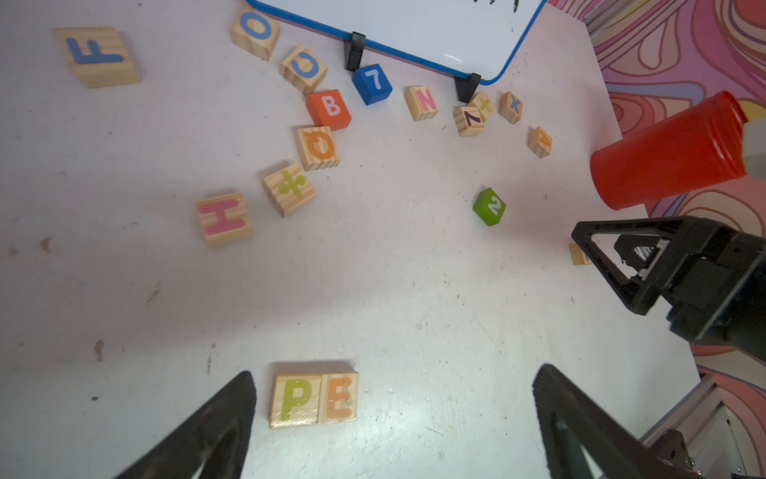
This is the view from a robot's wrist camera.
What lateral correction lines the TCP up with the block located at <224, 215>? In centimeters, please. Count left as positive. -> 10.8
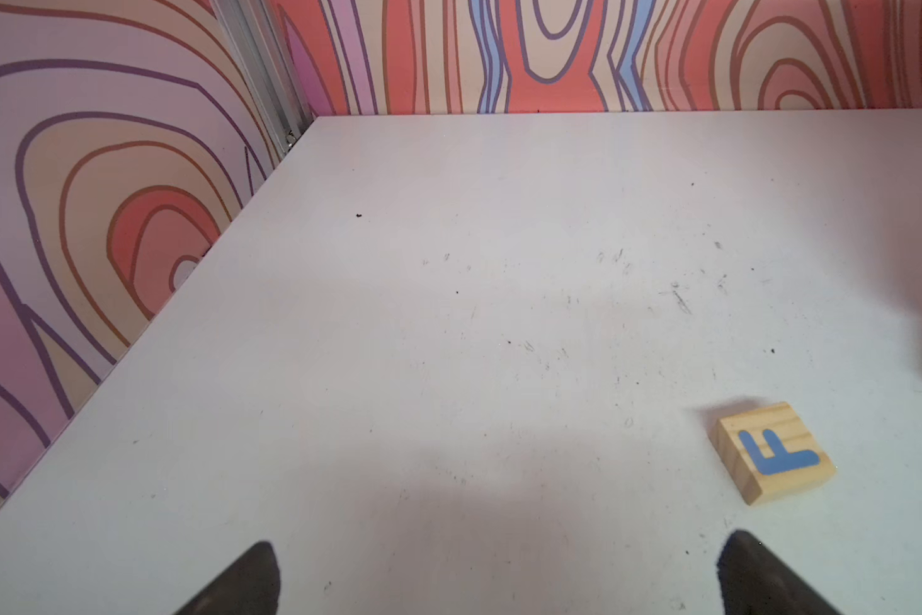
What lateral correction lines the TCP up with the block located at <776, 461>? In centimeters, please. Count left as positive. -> -10.9
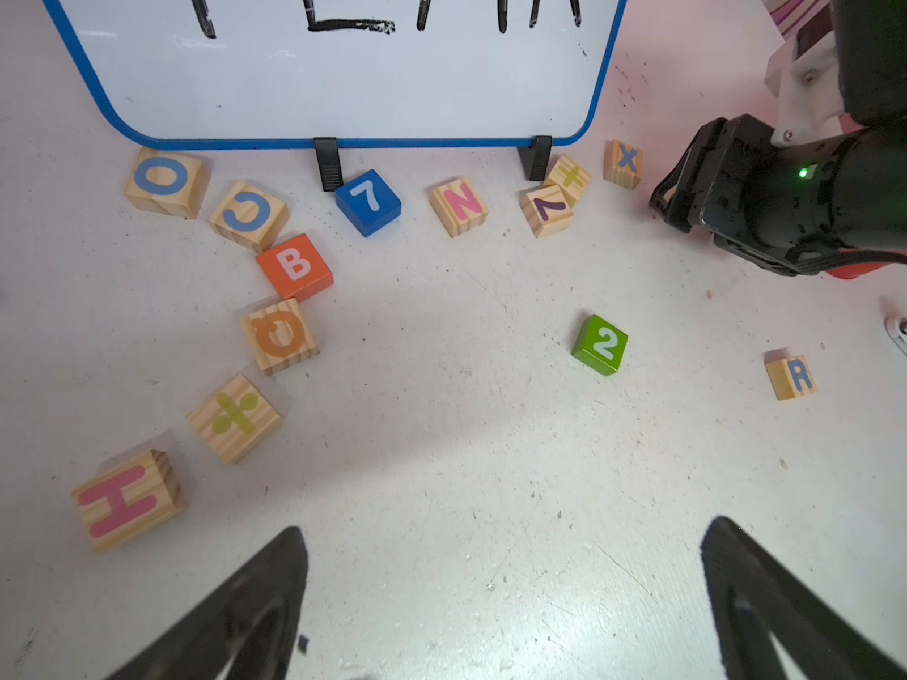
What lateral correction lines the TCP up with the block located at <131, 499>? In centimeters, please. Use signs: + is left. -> 15.7
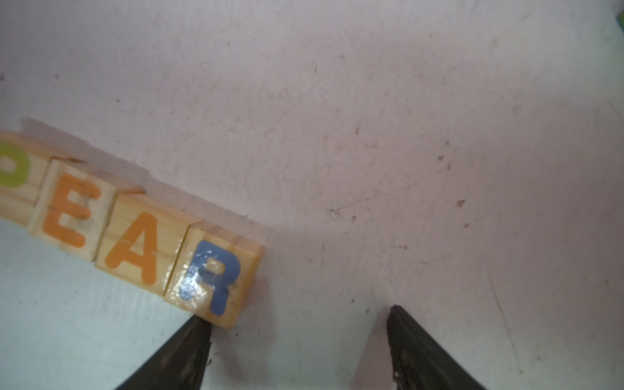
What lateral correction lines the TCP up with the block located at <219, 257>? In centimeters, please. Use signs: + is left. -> 3.5
